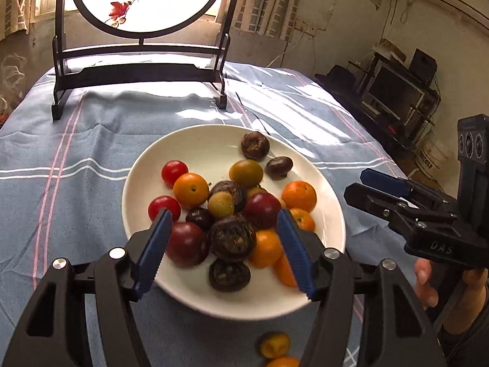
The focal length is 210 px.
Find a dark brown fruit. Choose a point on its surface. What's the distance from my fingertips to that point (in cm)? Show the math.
Where the fingertips would meet: pixel (223, 215), depth ≈ 13.1 cm
Dark brown fruit: pixel (255, 145), depth ≈ 29.6 cm
Ahead = object depth − fingertip depth = 29.6 − 13.1 = 16.5 cm
Right of the fingertips ≈ 4.6 cm
Down from the fingertips ≈ -5.7 cm
Straight-line distance = √(ahead² + right² + down²) = √(16.5² + 4.6² + (-5.7)²) = 18.1 cm
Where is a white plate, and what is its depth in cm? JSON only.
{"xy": [208, 148], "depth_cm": 29.4}
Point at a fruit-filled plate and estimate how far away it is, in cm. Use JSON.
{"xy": [225, 264], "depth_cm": 16.3}
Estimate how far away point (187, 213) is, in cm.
19.3
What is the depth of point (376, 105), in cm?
126.8
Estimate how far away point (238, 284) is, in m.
0.158
